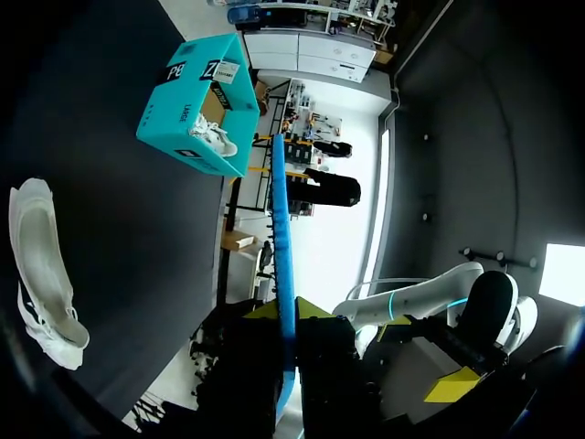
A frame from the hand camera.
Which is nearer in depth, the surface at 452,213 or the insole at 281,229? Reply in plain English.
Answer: In the depth comparison of the surface at 452,213 and the insole at 281,229, the closer one is the insole at 281,229.
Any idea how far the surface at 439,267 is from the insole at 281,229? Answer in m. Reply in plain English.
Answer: A string stretched from the surface at 439,267 to the insole at 281,229 would measure 3.04 meters.
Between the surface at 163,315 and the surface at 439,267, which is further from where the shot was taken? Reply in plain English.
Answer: Measured from the camera, the farther of the surface at 439,267 and the surface at 163,315 is the surface at 439,267.
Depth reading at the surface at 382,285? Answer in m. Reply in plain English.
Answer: The z-distance from the camera to the surface at 382,285 is 2.93 meters.
